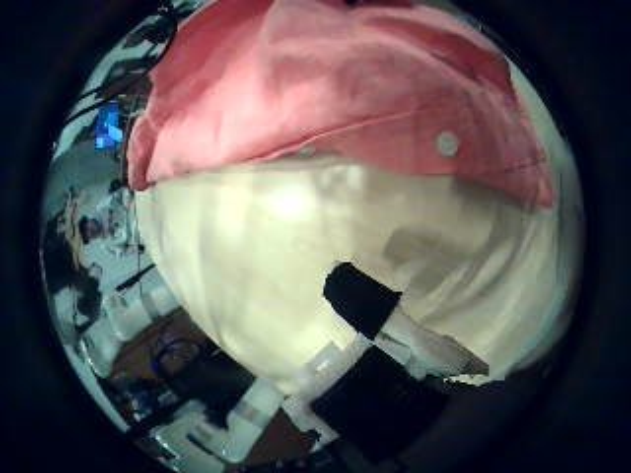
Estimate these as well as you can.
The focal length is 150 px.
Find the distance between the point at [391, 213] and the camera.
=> Maybe 83 millimeters.
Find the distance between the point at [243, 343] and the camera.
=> Maybe 214 millimeters.
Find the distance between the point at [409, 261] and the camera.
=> Maybe 85 millimeters.
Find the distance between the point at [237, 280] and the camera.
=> Maybe 158 millimeters.
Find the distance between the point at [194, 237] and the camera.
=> Maybe 177 millimeters.
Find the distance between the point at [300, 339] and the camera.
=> Maybe 146 millimeters.
